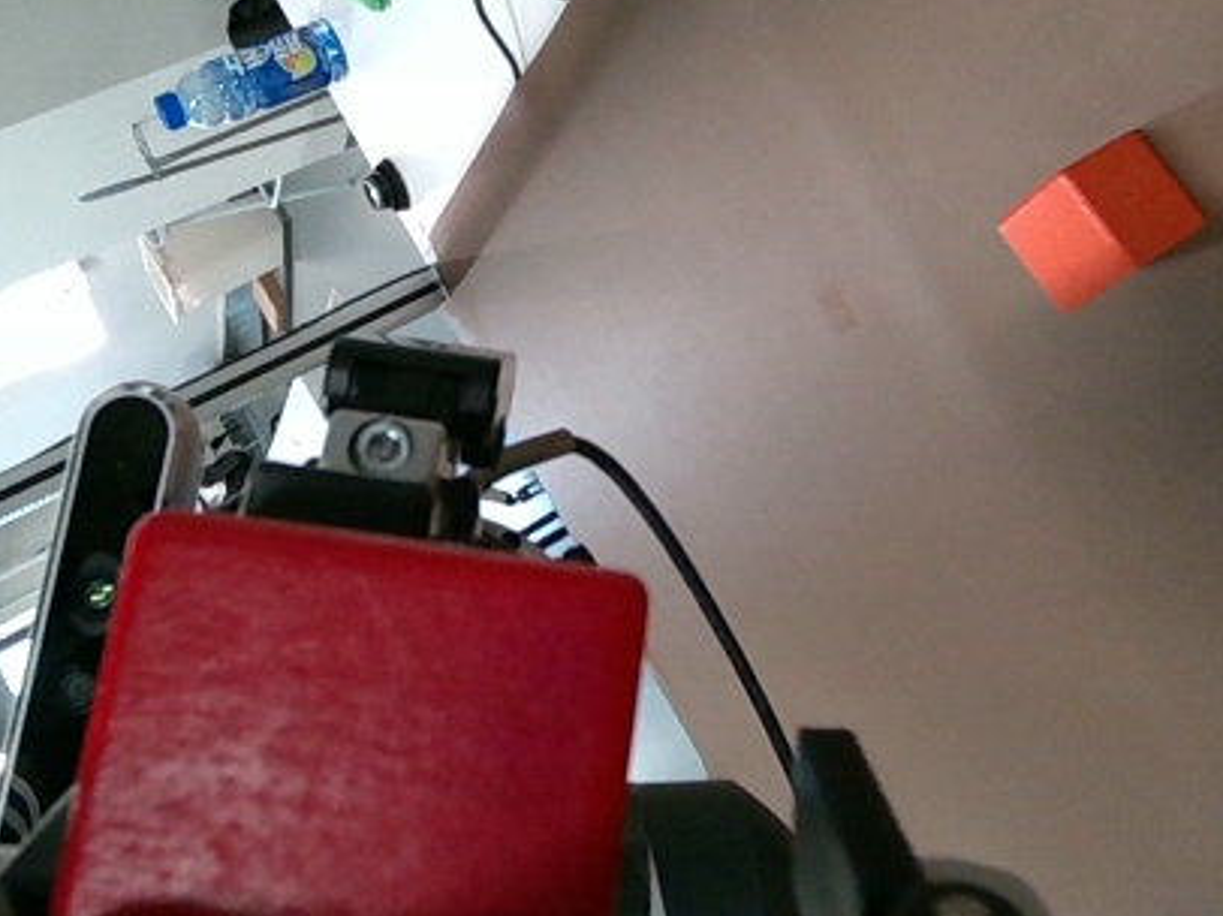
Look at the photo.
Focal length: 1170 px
Q: Teleop here, how wide is the red block near (1113, 209) so I can set the jaws?
A: 66 millimetres B: 32 millimetres C: 283 millimetres D: 137 millimetres
A: A
